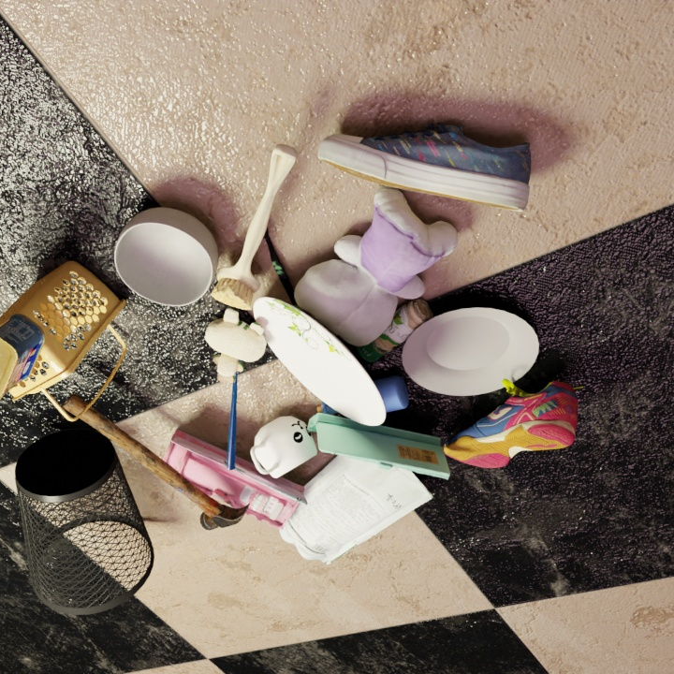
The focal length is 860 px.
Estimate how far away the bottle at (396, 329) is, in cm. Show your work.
Opposite edges: (361, 359), (426, 301)
Actual span ~ 11.4 cm
Apparent span = sqrt((426 - 361)**2 + (359 - 301)**2) = 87 px
Distance = focal length * actual span / apparent span = 860 * 11.4 / 87 = 112.7 cm
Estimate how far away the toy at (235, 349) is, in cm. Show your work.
Opposite edges: (214, 362), (260, 328)
Actual span ~ 8.1 cm
Apparent span = sqrt((260 - 214)**2 + (362 - 328)**2) = 57 px
Distance = focal length * actual span / apparent span = 860 * 8.1 / 57 = 122.2 cm
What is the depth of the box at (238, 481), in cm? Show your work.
Opposite edges: (168, 450), (296, 508)
Actual span ~ 22.5 cm
Apparent span = sqrt((296 - 168)**2 + (508 - 450)**2) = 141 px
Distance = focal length * actual span / apparent span = 860 * 22.5 / 141 = 137.2 cm
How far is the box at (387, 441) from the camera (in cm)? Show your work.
Opposite edges: (307, 429), (446, 458)
Actual span ~ 20.1 cm
Apparent span = sqrt((446 - 307)**2 + (458 - 429)**2) = 142 px
Distance = focal length * actual span / apparent span = 860 * 20.1 / 142 = 121.7 cm
